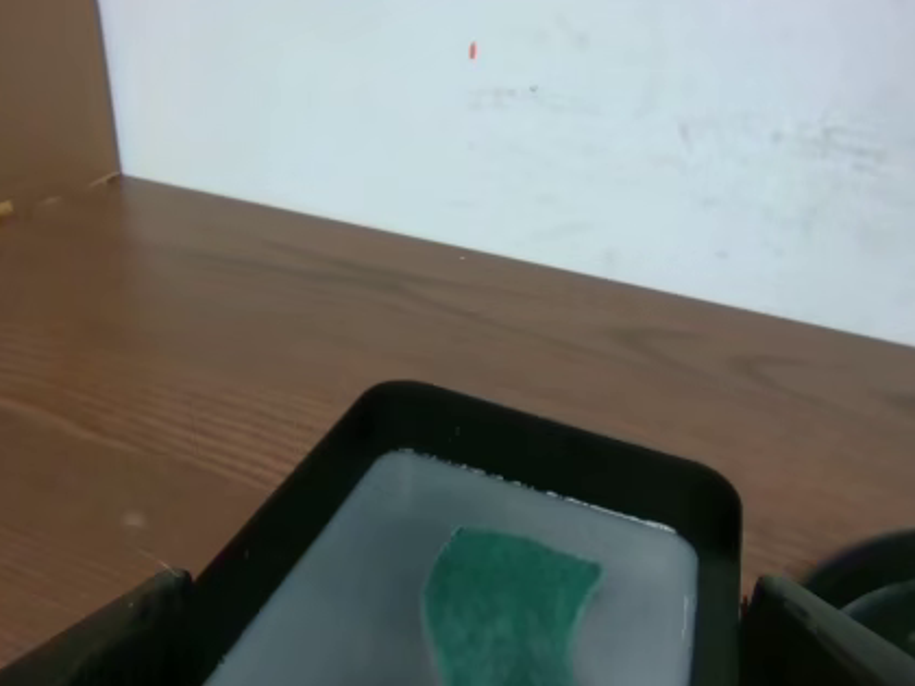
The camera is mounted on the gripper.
hand lateral shift for the sponge @ column 508, row 589: right: 1.4 centimetres
remaining fingertip advance to the sponge @ column 508, row 589: 13.4 centimetres
